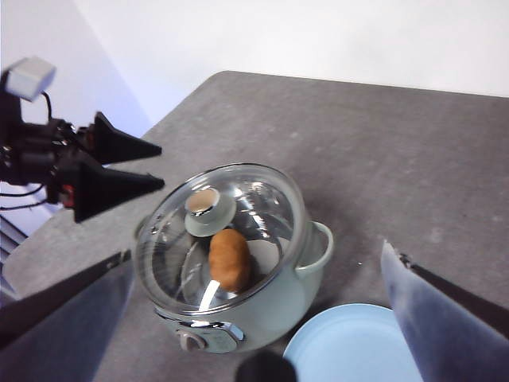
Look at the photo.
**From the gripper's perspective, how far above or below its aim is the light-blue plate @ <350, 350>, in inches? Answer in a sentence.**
Measured in the wrist cam image, the light-blue plate @ <350, 350>'s vertical distance from the end effector's aim line is 11.0 inches down.

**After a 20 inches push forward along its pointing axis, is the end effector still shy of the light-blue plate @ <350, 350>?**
no

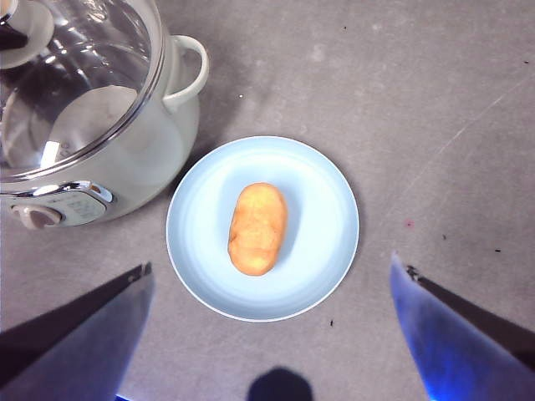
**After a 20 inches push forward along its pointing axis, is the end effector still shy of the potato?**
no

